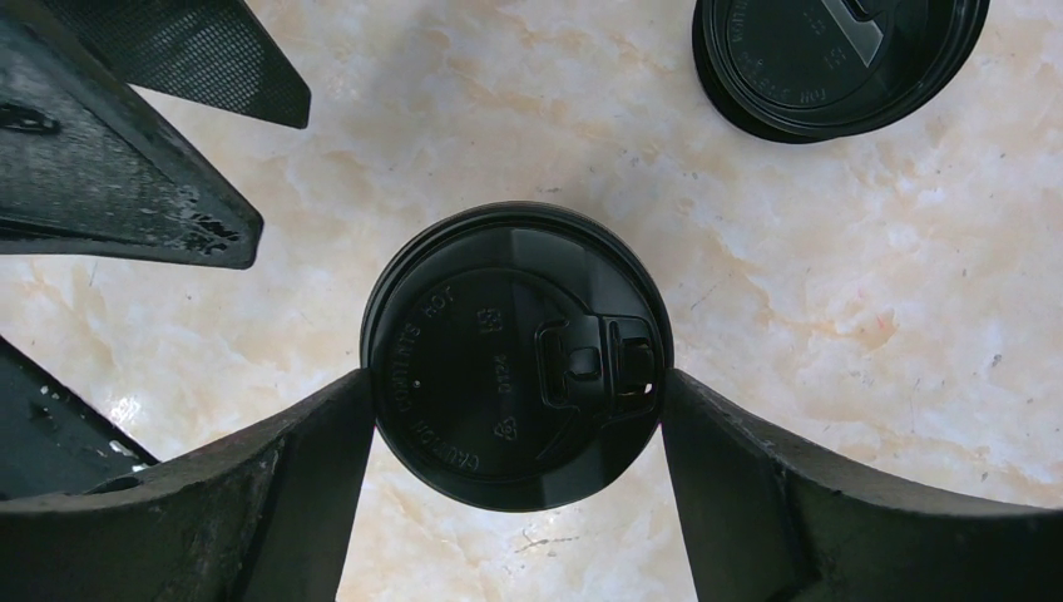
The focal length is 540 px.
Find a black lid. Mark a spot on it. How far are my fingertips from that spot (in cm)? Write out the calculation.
Where the fingertips would meet: at (517, 379), depth ≈ 14.9 cm
Black lid: at (518, 335), depth ≈ 14.2 cm
Forward = object depth - fingertip depth = 14.2 - 14.9 = -0.7 cm
Right of the fingertips ≈ 0.0 cm
Down from the fingertips ≈ -1.2 cm
Total distance = sqrt(forward^2 + right^2 + down^2) = sqrt((-0.7)^2 + 0.0^2 + (-1.2)^2) = 1.4 cm
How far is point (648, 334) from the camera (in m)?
0.144
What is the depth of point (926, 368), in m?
0.253
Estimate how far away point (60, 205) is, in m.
0.091
